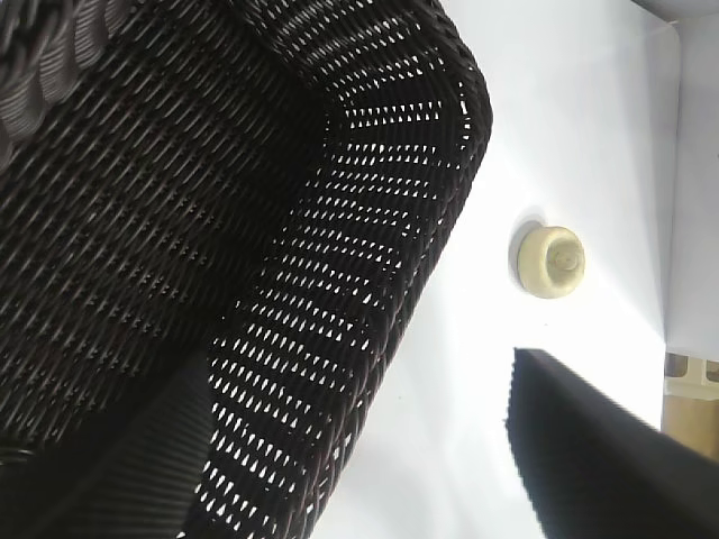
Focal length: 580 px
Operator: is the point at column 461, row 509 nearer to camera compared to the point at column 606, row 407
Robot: no
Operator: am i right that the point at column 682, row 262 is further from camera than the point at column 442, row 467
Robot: yes
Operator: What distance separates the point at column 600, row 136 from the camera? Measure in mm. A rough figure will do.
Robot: 525 millimetres
